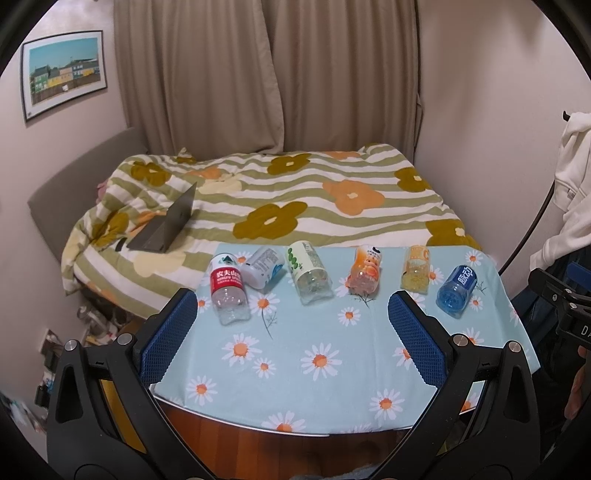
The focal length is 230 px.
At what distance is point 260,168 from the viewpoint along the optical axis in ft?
4.376

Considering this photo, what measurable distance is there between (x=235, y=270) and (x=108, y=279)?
76.9cm

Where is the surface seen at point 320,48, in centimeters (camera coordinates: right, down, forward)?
(19.1, -127.5, 123.5)

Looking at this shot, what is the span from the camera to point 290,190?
1.081m

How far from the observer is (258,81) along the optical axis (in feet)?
4.293

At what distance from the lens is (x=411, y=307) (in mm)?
93

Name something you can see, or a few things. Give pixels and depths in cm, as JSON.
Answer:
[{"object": "daisy cloth", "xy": [318, 362], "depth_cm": 32.6}, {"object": "flowered striped duvet", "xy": [296, 199], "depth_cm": 100.4}, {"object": "open laptop", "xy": [170, 222], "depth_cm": 80.2}]

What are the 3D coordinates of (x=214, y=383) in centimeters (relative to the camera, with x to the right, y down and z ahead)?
(-12.9, 25.3, 29.4)

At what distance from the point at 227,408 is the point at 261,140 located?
62.69 inches

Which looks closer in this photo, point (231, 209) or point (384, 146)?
point (231, 209)

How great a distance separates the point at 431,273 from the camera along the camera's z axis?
45.5cm

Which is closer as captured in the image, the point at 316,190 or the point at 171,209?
the point at 171,209

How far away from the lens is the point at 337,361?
12.84 inches

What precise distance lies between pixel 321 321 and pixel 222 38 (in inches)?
74.04

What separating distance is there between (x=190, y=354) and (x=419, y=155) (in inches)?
67.82

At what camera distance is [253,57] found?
123.5 cm

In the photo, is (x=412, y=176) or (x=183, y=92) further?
(x=183, y=92)

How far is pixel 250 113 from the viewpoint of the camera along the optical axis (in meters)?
1.496
